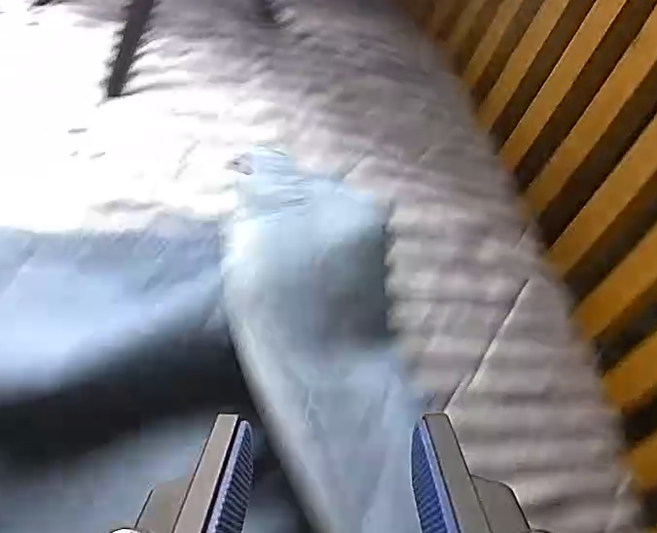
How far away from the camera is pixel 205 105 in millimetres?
389

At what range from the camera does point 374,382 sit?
25.3cm

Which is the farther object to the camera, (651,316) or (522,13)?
(522,13)

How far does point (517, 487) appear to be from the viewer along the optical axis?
0.915 ft

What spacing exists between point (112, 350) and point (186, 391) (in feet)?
0.118

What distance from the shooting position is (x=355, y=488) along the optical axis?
21.2 cm

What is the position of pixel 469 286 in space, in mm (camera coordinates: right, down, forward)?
(86, 12, 360)

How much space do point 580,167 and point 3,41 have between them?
0.425 metres

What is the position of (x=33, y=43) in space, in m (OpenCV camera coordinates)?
(-0.215, -0.163, 0.380)

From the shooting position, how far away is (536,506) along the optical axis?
275 millimetres

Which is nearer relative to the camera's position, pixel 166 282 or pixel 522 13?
pixel 166 282

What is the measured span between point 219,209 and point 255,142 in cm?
6.9

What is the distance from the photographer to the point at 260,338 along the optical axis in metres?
0.242

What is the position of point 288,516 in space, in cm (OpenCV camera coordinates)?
(-1.7, 10.4, 23.5)

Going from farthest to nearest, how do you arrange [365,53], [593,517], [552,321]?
[365,53]
[552,321]
[593,517]

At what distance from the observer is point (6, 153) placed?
0.307 metres

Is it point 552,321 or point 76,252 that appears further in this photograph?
point 552,321

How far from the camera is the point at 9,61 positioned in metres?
0.358

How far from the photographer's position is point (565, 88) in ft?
1.337

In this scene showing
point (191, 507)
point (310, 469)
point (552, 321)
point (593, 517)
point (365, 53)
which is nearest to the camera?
point (191, 507)

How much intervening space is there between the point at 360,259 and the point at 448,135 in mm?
221

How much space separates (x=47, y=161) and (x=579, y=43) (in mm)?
369

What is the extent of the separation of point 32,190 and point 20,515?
0.177m
